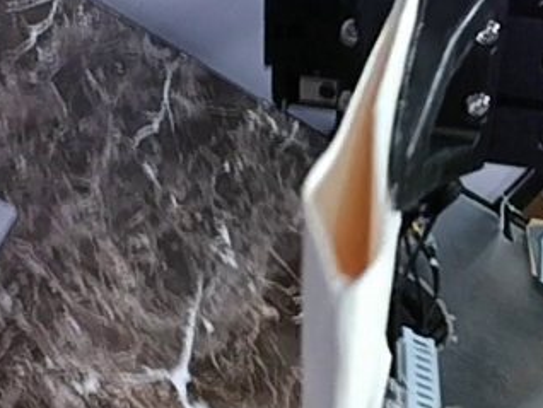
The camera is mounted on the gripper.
Question: From the camera's viewpoint, is point (x=458, y=320) closer in than point (x=0, y=210)?
[A] Yes
[B] No
Answer: B

Question: For point (x=144, y=60) and point (x=180, y=268), whose distance to the camera is larger?
[A] point (x=180, y=268)
[B] point (x=144, y=60)
Answer: B

Question: What depth would a depth sensor at the camera report for point (x=296, y=246)?
[A] 1.803 m
[B] 0.324 m
[C] 0.575 m
[D] 1.018 m
Answer: C

